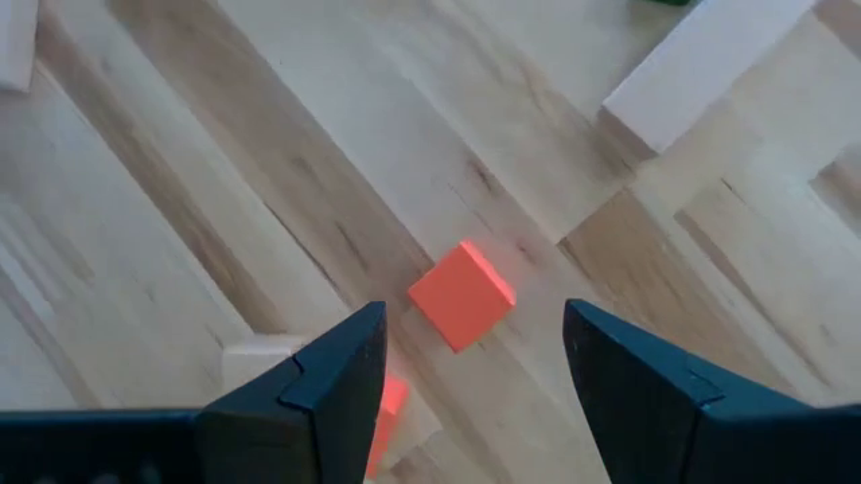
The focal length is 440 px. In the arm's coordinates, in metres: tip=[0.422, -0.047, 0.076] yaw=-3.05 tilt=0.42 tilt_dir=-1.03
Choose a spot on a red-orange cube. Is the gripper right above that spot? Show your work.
Red-orange cube: at (462, 295)
Going straight down, the gripper lands at: (494, 295)
Offset right in the image ~ -0.012 m
Offset up in the image ~ 0.000 m
Image right, in the arm's axes = (cos(yaw), sin(yaw)) = (cos(-3.05), sin(-3.05)) = (-0.996, -0.091)
Image up, in the arm's axes = (-sin(yaw), cos(yaw)) = (0.091, -0.996)
Move = offset right * image right + offset up * image up = -0.012 * (-0.996, -0.091) + 0.000 * (0.091, -0.996) = (0.012, 0.001) m
Goal = tip + move = (0.422, -0.047) + (0.012, 0.001) = (0.434, -0.046) m
Length of the move = sqrt(0.012**2 + 0.001**2) = 0.012 m
Lined up (within 0.02 m)? 0.012 < 0.02, so yes
